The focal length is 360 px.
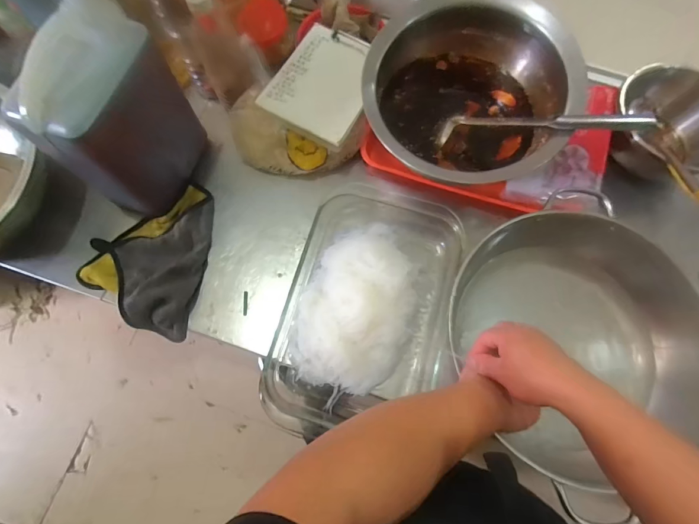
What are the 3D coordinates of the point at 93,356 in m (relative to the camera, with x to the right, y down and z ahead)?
(-0.935, 0.348, 1.326)

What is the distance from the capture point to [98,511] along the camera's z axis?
3.897 feet

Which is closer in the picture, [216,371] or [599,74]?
[599,74]

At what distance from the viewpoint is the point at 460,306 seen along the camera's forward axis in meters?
0.58

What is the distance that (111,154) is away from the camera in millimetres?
475

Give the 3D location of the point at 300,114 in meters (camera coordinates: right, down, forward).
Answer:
(-0.081, -0.243, 0.598)

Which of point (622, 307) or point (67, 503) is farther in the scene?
point (67, 503)

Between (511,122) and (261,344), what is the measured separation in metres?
0.51

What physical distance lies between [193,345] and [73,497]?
23.52 inches

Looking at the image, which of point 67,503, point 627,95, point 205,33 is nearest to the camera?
point 205,33

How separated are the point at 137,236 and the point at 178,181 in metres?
0.12

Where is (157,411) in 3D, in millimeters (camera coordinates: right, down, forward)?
(-671, 525, 1269)

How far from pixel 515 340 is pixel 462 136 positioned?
0.36m

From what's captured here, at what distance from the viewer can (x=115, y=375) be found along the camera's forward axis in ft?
4.26

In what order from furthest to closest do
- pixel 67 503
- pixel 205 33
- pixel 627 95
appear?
pixel 67 503
pixel 627 95
pixel 205 33

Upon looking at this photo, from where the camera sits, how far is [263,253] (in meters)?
0.63

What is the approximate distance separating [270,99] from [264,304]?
1.111 ft

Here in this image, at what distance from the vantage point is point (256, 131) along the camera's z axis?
0.60m

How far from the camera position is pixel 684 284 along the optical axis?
0.51 m

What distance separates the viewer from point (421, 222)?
0.63m

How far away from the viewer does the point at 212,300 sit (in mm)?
591

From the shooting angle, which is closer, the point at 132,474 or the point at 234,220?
the point at 234,220

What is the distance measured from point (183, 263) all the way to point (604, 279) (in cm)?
67.0
